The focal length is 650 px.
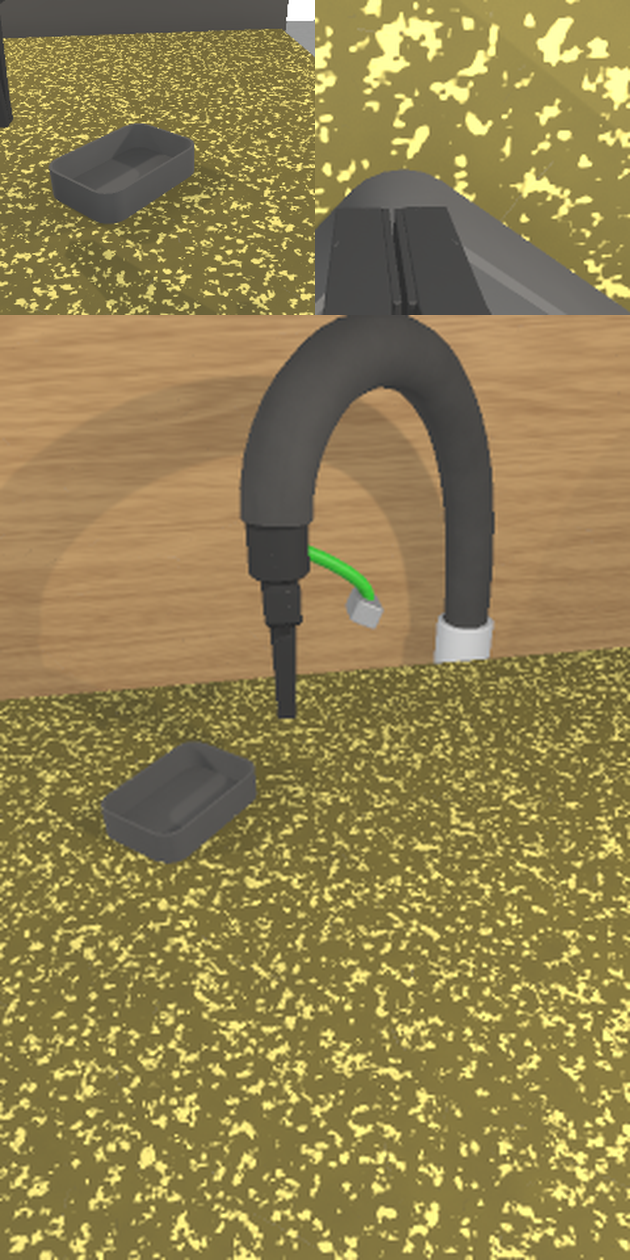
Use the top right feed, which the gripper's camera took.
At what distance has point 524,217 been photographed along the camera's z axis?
255 mm

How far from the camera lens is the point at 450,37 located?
21.2 centimetres

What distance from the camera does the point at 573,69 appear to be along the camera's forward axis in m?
0.228

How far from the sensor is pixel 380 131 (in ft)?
0.734

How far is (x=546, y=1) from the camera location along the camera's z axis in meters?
0.214
